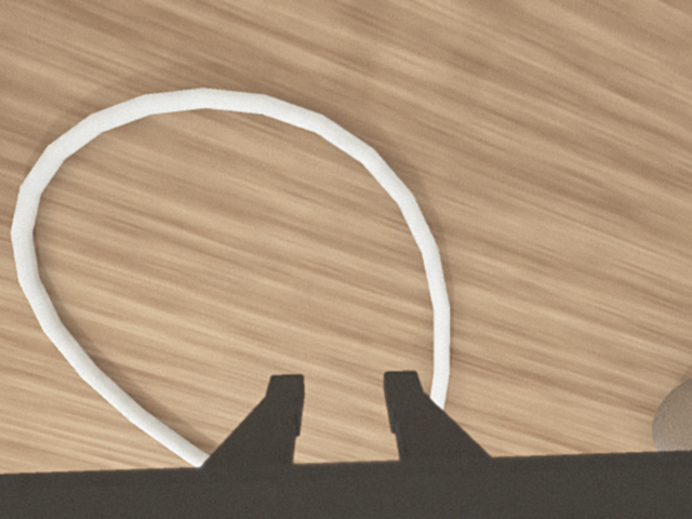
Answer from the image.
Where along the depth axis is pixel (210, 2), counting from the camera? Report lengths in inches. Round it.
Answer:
5 inches.
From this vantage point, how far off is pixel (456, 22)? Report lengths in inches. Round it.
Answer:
6 inches.
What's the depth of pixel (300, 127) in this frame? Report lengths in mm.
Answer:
149 millimeters.
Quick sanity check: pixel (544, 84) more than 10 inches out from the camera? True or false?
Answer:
False.
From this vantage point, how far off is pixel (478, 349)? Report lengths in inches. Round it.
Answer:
7 inches.
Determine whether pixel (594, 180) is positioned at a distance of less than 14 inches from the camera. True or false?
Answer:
True.
